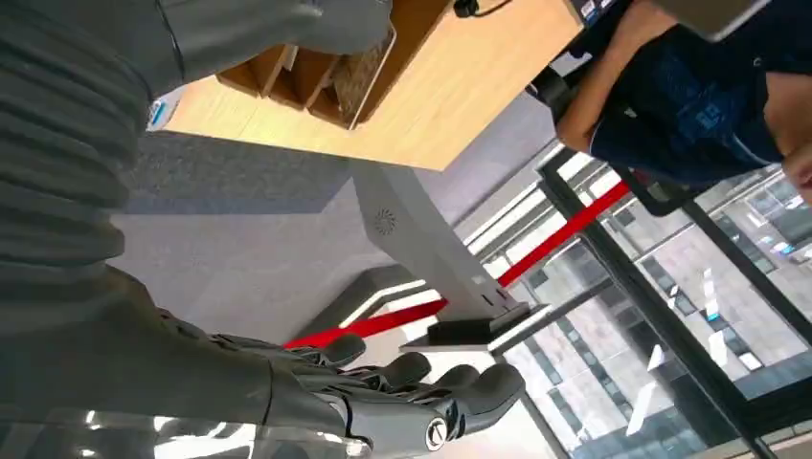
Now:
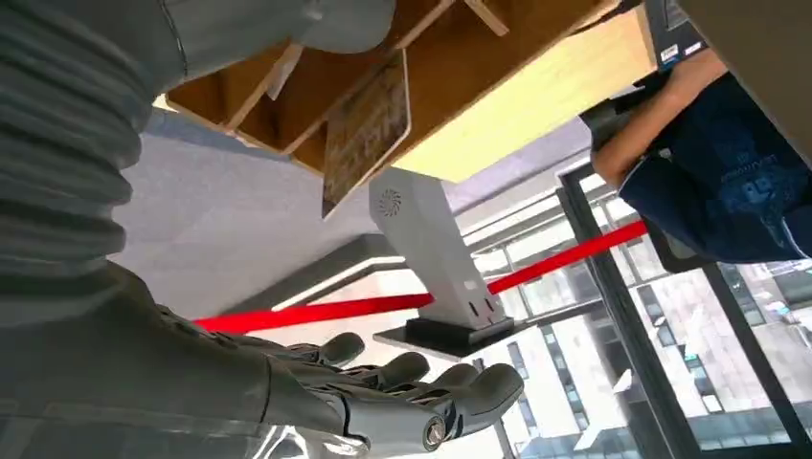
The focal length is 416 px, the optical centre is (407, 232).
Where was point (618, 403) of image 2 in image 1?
[657, 382]
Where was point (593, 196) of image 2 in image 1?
[575, 183]
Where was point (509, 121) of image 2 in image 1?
[471, 93]
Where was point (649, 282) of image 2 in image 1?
[651, 252]
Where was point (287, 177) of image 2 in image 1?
[284, 227]
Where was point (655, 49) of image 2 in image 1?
[574, 6]
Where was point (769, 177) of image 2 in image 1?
[715, 103]
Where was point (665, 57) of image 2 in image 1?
[585, 13]
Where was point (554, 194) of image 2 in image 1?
[537, 188]
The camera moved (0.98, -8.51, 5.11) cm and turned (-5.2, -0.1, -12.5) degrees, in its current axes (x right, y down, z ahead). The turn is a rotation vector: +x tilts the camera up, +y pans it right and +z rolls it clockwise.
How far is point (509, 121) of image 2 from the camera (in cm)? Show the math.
In image 1: (471, 93)
Lens distortion: small
Without the rotation = (471, 93) rotated by (5.2, 0.1, 12.5) degrees = (508, 68)
Parallax in y = 68 − 121 = -53 px
Pixels from centre = 68 − 232 = -164 px
Depth = (focal length × move down − pixels from centre × move ahead) ÷ parallax = (416 × (-8.51) − (-164) × 5.11) ÷ (-53) = (-3540.16 − (-838.04)) ÷ (-53) = -2702.12 ÷ (-53) = 51.0 cm
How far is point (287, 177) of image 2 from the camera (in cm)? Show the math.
In image 1: (284, 227)
Lens distortion: small
Without the rotation = (284, 227) rotated by (5.2, 0.1, 12.5) degrees = (292, 163)
Parallax in y = 163 − 177 = -14 px
Pixels from centre = 163 − 232 = -69 px
Depth = (focal length × move down − pixels from centre × move ahead) ÷ parallax = (416 × (-8.51) − (-69) × 5.11) ÷ (-14) = (-3540.16 − (-352.59)) ÷ (-14) = -3187.57 ÷ (-14) = 227.7 cm
